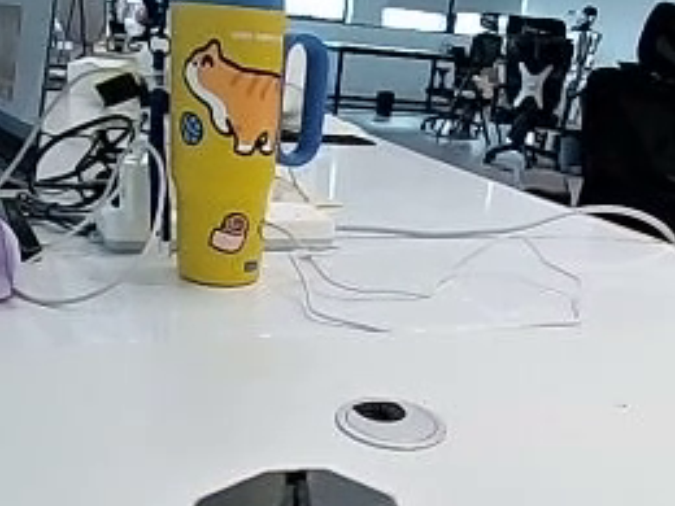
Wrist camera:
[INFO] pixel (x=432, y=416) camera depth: 16.8 inches
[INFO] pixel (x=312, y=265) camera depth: 28.1 inches
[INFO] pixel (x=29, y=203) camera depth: 30.9 inches
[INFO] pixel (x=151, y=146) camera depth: 25.8 inches
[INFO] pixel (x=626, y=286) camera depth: 29.1 inches
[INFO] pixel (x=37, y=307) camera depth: 21.3 inches
